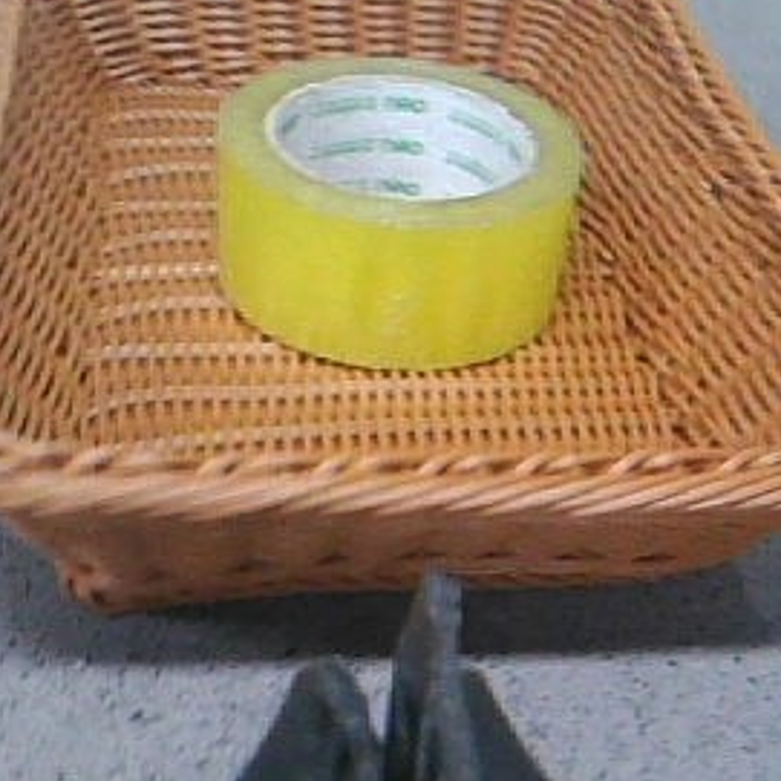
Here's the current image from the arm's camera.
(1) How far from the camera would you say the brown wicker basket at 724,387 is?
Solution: 40.2 centimeters
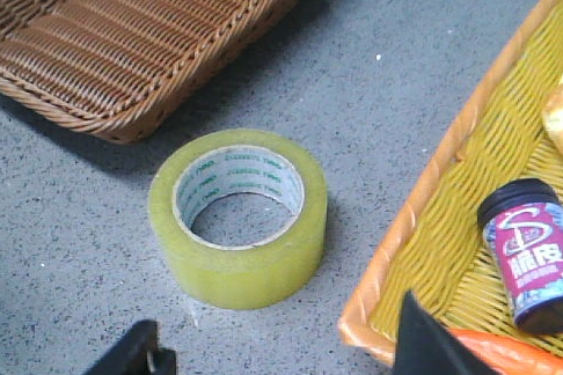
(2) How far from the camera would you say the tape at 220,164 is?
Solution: 38.4 centimeters
